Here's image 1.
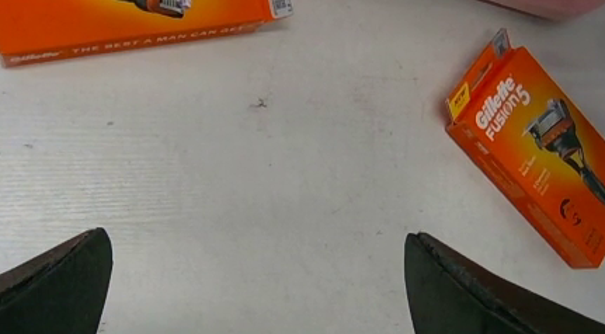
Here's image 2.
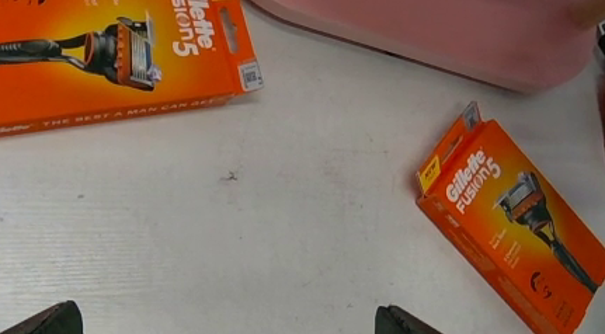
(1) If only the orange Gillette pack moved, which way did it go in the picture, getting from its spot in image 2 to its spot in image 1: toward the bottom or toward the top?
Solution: Toward the top
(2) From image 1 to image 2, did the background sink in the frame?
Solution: Yes
